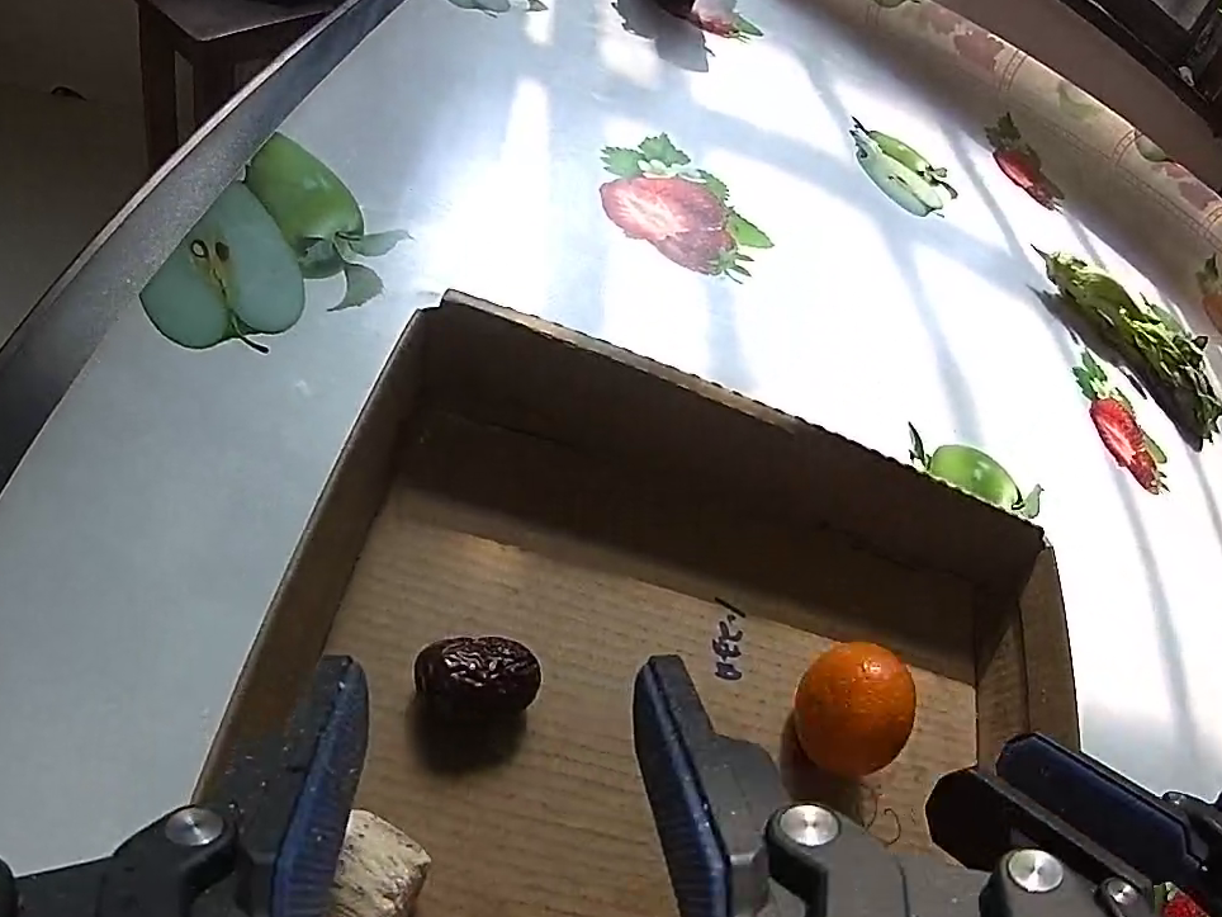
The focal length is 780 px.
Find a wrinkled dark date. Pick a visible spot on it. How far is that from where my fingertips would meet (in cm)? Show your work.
Where the fingertips would meet: at (500, 674), depth ~ 13.1 cm
Wrinkled dark date: at (478, 674), depth ~ 16.3 cm
Ahead = object depth - fingertip depth = 16.3 - 13.1 = 3.2 cm
Right of the fingertips ~ -0.5 cm
Down from the fingertips ~ 0.9 cm
Distance = sqrt(ahead**2 + right**2 + down**2) = sqrt(3.2**2 + (-0.5)**2 + 0.9**2) = 3.4 cm
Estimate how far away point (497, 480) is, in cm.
20.7
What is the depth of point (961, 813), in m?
0.124
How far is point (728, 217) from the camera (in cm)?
30.7
